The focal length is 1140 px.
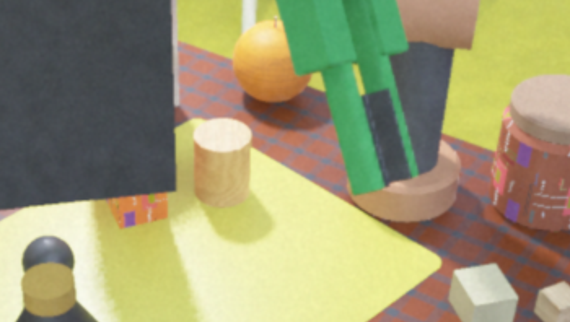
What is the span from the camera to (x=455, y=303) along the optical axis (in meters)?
0.828

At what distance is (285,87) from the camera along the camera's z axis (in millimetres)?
1011

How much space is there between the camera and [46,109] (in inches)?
26.26

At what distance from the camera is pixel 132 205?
0.880 meters

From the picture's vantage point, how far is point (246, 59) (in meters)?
1.008

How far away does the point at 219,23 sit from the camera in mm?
2413

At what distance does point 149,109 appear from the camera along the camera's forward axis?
68.3cm

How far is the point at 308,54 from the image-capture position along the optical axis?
407 mm

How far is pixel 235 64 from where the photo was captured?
102.2 centimetres
